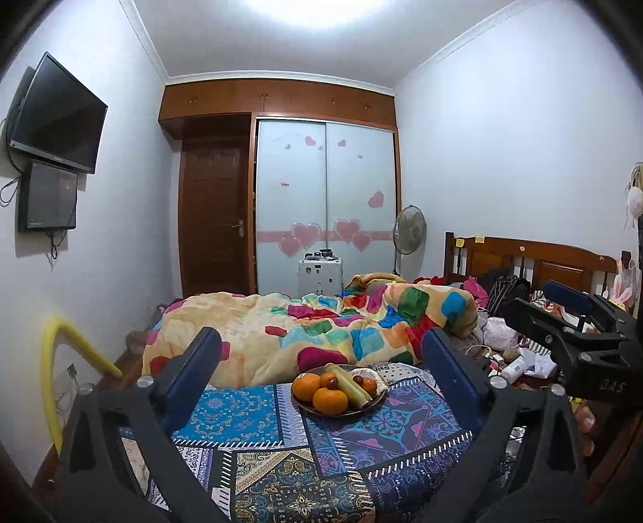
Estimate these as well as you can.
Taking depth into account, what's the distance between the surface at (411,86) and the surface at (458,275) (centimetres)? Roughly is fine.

197 cm.

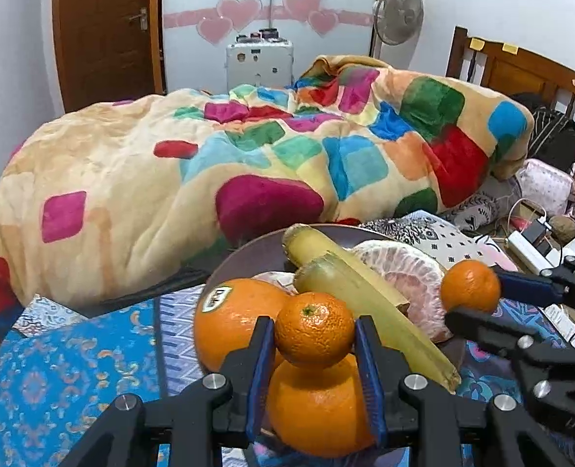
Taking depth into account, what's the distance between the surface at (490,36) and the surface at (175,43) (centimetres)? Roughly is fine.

177 cm.

